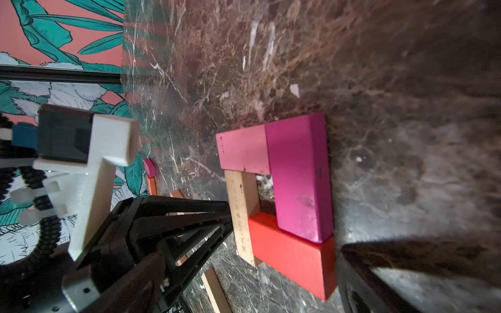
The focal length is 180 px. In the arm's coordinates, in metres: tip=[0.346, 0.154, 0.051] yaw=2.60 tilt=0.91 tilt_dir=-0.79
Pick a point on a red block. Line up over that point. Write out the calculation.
Red block: pixel (293, 257)
Where the gripper would land: (280, 240)
Error right in the image ≈ 0.011 m
Error up in the image ≈ -0.004 m
Image right, in the arm's axes = (cos(yaw), sin(yaw)) = (cos(2.60), sin(2.60)) = (-0.857, 0.516)
Image up, in the arm's axes = (-sin(yaw), cos(yaw)) = (-0.516, -0.857)
Move = error right × image right + error up × image up = 0.011 × (-0.857, 0.516) + (-0.004) × (-0.516, -0.857) = (-0.007, 0.009) m
New position = tip + move = (0.346, 0.154) + (-0.007, 0.009) = (0.339, 0.163) m
Length of the move = √((-0.007)² + 0.009²) = 0.011 m
Lined up before moving (within 0.02 m)? 0.011 < 0.02, so yes
